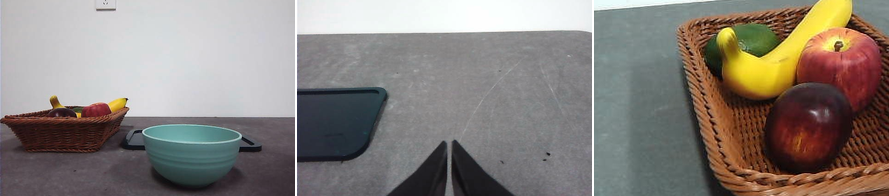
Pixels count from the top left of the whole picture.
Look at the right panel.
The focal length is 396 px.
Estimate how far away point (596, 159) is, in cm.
33.6
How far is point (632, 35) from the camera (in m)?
0.582
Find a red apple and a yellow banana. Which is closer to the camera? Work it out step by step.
Red apple: pixel (841, 64), depth ≈ 31.8 cm
Yellow banana: pixel (788, 47), depth ≈ 38.2 cm
Compare the depths: 31.8 < 38.2
Answer: red apple
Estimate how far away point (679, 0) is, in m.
0.699
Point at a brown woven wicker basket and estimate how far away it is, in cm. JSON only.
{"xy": [836, 186], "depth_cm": 21.3}
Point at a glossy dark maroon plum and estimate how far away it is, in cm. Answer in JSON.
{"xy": [809, 126], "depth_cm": 26.7}
